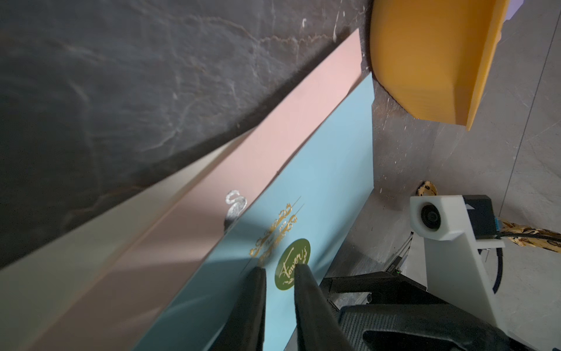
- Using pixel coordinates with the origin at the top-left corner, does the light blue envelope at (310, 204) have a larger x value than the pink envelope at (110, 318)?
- yes
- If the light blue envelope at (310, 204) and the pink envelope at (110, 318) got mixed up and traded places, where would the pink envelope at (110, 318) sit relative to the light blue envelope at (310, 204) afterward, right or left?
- right
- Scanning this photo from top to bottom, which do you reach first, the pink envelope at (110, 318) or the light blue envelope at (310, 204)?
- the light blue envelope
